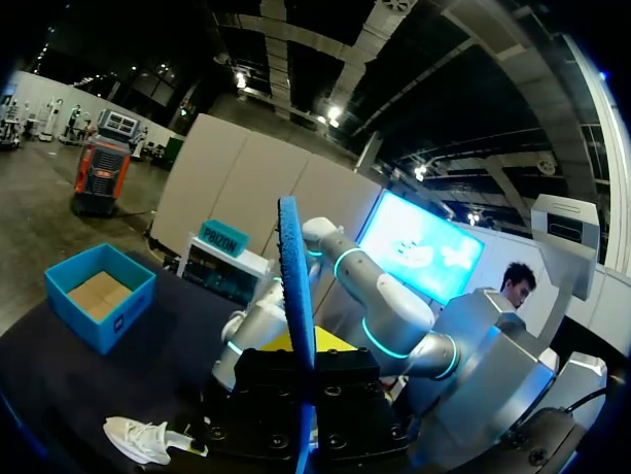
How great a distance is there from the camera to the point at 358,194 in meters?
2.14

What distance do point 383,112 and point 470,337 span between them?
5.64 m

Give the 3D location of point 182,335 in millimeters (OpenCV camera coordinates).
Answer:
(-490, 361, 636)

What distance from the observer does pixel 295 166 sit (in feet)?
7.16

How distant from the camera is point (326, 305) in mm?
2288

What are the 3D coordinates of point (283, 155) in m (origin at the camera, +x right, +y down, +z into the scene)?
(-0.333, -0.869, 2.179)

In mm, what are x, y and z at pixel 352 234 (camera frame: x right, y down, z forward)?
(376, -27, 2188)

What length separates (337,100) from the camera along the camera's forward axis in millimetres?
4897

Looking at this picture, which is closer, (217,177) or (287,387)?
(287,387)

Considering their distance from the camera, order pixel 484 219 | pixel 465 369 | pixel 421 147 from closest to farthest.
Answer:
pixel 465 369
pixel 421 147
pixel 484 219

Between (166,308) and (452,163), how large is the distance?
6373 millimetres

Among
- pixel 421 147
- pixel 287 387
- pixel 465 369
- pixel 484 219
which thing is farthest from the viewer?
pixel 484 219

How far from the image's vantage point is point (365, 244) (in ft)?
6.50

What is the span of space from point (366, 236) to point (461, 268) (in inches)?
36.58

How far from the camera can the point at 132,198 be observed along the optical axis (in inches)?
127.48

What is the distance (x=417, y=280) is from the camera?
1724mm

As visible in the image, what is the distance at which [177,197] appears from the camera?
2.28m

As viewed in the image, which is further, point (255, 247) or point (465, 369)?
point (255, 247)

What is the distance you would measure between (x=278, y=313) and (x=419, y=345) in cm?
30.1

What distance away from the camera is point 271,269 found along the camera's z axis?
6.372ft

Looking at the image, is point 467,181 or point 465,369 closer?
point 465,369

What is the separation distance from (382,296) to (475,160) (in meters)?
5.57

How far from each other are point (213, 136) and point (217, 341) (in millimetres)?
2313
